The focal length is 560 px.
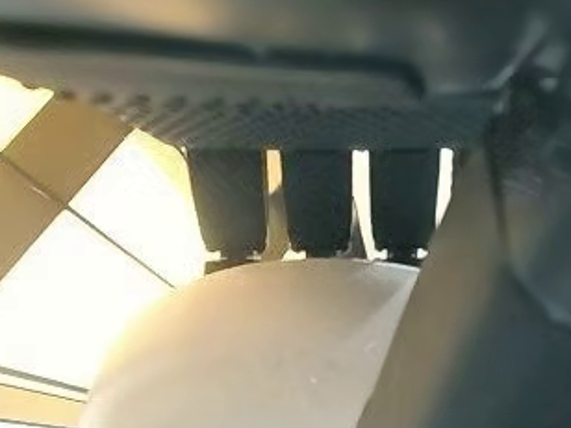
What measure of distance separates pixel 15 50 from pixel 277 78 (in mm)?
23

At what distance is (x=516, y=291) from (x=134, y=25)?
42 millimetres

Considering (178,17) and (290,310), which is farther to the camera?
(290,310)

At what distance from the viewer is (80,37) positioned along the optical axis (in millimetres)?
58

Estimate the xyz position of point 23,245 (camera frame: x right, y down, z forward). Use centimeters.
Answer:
(-34.6, 5.1, 83.7)

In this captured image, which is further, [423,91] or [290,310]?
[290,310]

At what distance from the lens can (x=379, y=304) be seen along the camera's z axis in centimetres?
9.4

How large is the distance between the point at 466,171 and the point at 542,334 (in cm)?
2.1

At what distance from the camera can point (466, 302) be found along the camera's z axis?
2.22 inches

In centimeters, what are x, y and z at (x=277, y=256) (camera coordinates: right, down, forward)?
(-0.2, 1.0, 13.2)

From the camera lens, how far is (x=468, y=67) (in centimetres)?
5.5

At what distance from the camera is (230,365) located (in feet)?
0.33

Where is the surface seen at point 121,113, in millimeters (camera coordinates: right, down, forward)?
(-19, -11, 73)

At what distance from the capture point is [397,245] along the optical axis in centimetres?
13.1

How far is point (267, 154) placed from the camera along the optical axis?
12.3 cm

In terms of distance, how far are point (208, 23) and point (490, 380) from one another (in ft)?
0.14

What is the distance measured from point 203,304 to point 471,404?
6.3 centimetres

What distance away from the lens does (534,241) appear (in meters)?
0.05

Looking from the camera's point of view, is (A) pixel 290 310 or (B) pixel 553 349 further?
(A) pixel 290 310

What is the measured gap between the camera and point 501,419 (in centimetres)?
5.4

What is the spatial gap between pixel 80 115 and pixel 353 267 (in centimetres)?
77.2
